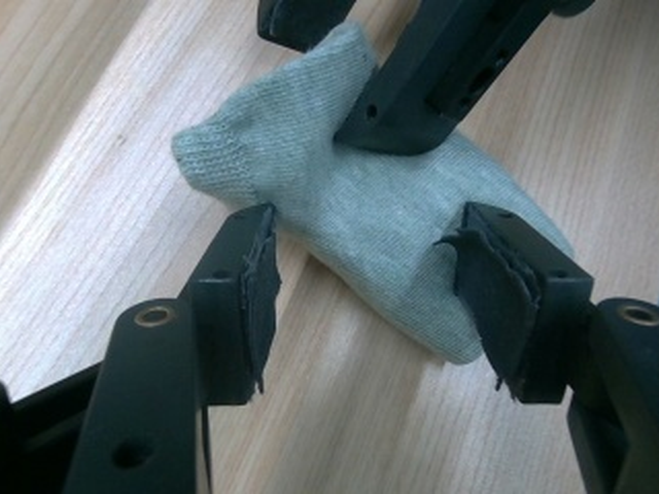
(1) In terms of distance from the camera, does the point at (507, 40) exceed the sock near (363, 217)?
(A) Yes
(B) No
Solution: B
(2) From this vantage point, how far off is the point at (314, 392)?
(A) 0.261 m
(B) 0.076 m
(C) 0.173 m
(D) 0.114 m
Solution: D
(3) The point at (145, 256) to the point at (314, 392), how far?
(A) 0.058 m
(B) 0.027 m
Solution: A
(4) Not the pixel distance, the real one: how far is the sock near (363, 217) from the point at (542, 363)?
(A) 0.092 m
(B) 0.055 m
(C) 0.153 m
(D) 0.256 m
Solution: B
(5) Distance, the point at (101, 303) to the point at (507, 40)?
(A) 0.038 m
(B) 0.065 m
(C) 0.022 m
(D) 0.113 m
Solution: D
(6) Guess how far the point at (145, 256) is from the lens.
(A) 0.121 m
(B) 0.057 m
(C) 0.256 m
Solution: A
